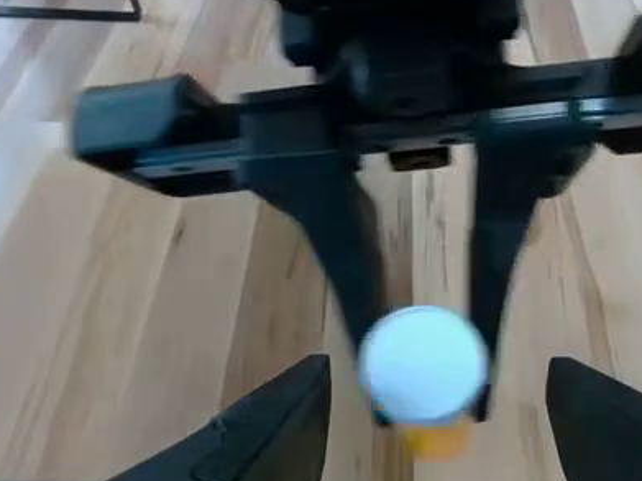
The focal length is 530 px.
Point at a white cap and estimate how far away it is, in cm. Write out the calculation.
Pixel: (424, 357)
Endpoints: (404, 310), (440, 417)
Span in pixels = sqrt((440 - 404)^2 + (417 - 310)^2) = 113 px
Actual span: about 2.3 cm
Distance from the camera = focal length * actual span / span in pixels = 530 * 2.3 / 113 = 10.8 cm
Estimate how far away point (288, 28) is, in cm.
14.9
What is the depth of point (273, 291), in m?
0.272
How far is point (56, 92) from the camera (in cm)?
34.8
